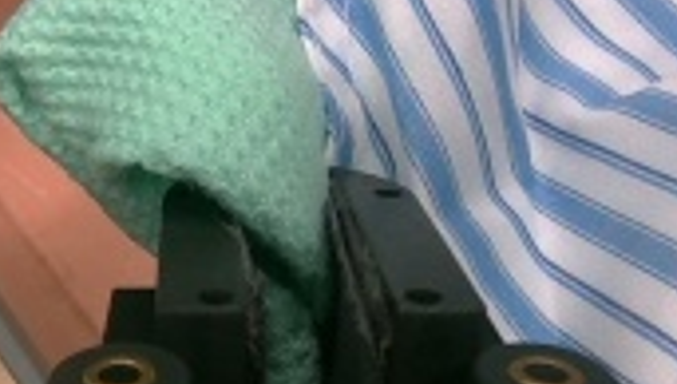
i need the depth for the green cloth at (176,81)
Answer in a sentence.
In camera coordinates, the green cloth at (176,81) has a depth of 9.3cm.
From this vantage point, how far off is the spot at pixel (152,362)? Answer in a sentence.
The camera sees the spot at pixel (152,362) at a depth of 7.1cm.
Which is the far one, the spot at pixel (583,326) or the spot at pixel (437,263)? Answer in a sentence.
Looking at the spot at pixel (583,326) and the spot at pixel (437,263), the one further back is the spot at pixel (583,326).
dist the green cloth at (176,81) to the spot at pixel (671,283)? Answer in a sentence.
The green cloth at (176,81) and the spot at pixel (671,283) sit about 6.9cm from each other.
